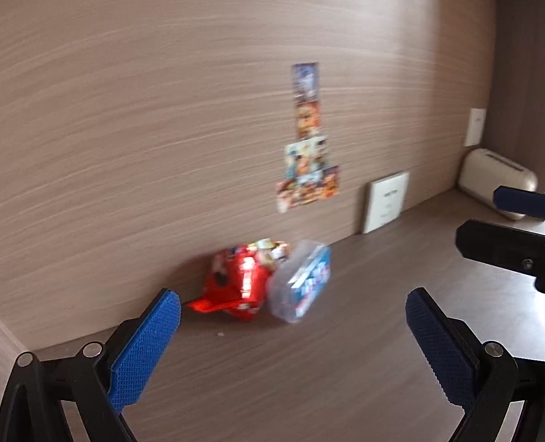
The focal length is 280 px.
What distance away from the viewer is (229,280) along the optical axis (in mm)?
268

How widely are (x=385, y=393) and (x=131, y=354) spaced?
9.16 inches

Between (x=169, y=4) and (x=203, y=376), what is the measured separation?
0.326 metres

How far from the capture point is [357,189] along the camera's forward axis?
1.193 feet

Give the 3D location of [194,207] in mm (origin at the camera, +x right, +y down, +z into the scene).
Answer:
(-75, -12, 261)

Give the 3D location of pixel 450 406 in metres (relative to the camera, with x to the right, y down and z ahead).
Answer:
(0.164, 0.177, 0.178)

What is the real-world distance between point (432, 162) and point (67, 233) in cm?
53.3

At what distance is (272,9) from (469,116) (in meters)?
0.463

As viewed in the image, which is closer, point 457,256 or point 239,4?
point 239,4

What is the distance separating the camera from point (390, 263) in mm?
354

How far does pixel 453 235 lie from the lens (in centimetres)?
39.3

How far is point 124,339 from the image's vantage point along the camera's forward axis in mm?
74

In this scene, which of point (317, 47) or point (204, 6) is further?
point (317, 47)

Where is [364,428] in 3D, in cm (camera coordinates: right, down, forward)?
(7.5, 17.9, 18.1)

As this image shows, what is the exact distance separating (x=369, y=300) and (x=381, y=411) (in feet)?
0.453

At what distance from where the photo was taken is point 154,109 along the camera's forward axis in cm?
19.7

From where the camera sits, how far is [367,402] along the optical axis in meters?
0.203

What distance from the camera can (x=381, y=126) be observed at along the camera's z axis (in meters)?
0.327

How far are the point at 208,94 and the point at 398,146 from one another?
279 mm

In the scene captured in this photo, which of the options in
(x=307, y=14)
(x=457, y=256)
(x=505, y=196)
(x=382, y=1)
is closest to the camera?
(x=505, y=196)

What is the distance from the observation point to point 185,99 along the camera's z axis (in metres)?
0.205

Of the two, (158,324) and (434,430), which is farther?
(434,430)

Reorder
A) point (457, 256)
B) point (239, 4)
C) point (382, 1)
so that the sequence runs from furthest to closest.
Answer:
point (457, 256) > point (382, 1) > point (239, 4)
